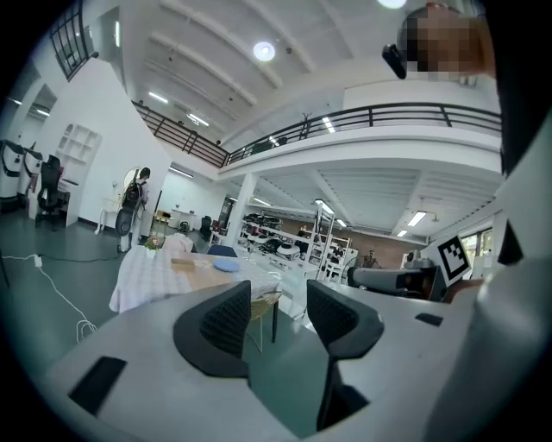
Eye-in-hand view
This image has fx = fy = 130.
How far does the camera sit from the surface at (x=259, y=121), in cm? 457.5 cm
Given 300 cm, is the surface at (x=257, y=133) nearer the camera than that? No
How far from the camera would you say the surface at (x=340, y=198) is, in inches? 144.2 in
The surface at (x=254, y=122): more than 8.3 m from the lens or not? No
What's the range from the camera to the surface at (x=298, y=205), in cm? 569.9 cm
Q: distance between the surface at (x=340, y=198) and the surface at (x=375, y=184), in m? 1.319 m
